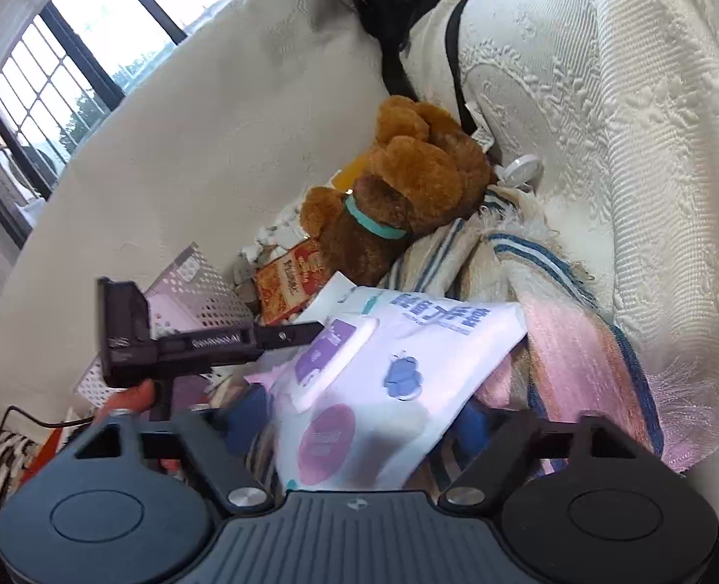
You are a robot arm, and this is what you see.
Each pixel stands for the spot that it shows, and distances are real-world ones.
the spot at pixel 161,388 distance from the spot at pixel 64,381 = 899mm
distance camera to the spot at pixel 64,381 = 790mm
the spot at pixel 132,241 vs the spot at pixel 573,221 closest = the spot at pixel 573,221
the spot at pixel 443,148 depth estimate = 289mm
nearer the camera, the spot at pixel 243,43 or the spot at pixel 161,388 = the spot at pixel 161,388
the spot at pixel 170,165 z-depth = 584mm
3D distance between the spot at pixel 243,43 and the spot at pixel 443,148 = 451mm
